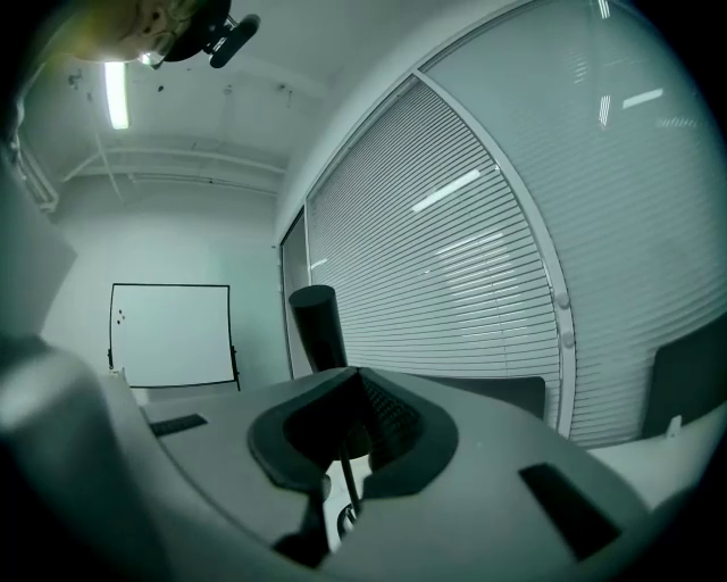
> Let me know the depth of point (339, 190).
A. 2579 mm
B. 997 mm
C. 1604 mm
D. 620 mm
B
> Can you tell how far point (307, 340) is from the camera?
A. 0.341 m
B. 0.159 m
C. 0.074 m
B
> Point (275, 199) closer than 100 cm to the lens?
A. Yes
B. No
B
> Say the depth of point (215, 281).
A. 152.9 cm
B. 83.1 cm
A
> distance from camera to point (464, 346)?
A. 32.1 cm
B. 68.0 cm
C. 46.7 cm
C
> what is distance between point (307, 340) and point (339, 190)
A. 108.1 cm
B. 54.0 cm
A
